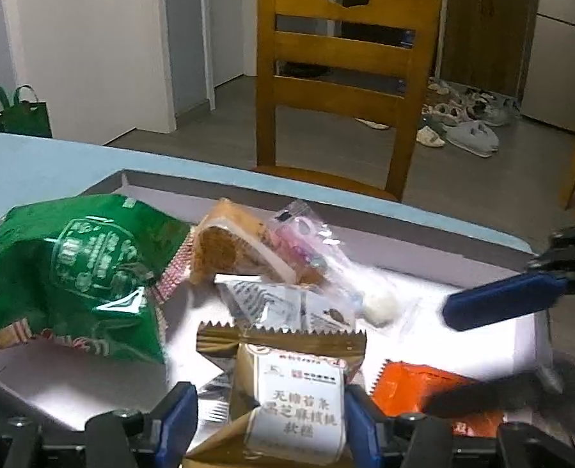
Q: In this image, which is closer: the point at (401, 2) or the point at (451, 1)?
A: The point at (401, 2)
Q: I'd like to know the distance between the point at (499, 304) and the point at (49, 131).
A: Roughly 178.9 cm
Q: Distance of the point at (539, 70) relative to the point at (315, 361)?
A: Roughly 342.3 cm
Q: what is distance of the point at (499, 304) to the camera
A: Roughly 18.5 cm
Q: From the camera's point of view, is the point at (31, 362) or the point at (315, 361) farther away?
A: The point at (31, 362)
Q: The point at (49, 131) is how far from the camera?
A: Roughly 160.9 cm
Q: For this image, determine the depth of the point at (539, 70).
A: Roughly 282.2 cm
